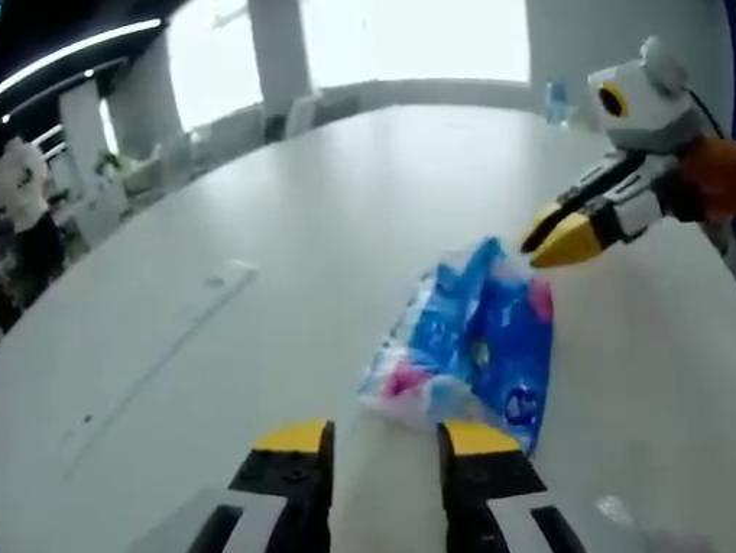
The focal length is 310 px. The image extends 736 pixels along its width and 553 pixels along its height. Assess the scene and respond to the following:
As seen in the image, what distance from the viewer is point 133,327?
0.26m

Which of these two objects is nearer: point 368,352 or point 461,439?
point 461,439

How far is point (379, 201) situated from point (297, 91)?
261.2 centimetres

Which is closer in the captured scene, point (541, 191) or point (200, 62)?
point (541, 191)

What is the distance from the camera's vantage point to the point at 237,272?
30.6 cm

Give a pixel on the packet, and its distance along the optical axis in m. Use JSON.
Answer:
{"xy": [466, 342], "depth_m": 0.153}

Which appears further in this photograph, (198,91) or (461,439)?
(198,91)

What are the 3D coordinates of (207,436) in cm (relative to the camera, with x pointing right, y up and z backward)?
(-10.4, -9.9, -15.6)

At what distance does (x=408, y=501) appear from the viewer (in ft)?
0.39

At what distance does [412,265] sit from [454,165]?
32.6 centimetres

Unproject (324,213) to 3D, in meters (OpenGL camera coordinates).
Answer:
(-0.057, 0.083, -0.395)

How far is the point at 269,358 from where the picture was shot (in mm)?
206

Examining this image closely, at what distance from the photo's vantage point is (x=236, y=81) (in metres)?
2.61

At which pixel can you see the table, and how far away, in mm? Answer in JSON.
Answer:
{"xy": [198, 330], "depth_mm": 239}

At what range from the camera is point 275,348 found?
8.40 inches

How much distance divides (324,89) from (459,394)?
2760 mm

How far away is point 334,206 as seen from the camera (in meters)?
0.41

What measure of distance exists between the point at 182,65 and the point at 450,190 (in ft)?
14.20

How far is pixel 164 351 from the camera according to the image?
22.3 centimetres
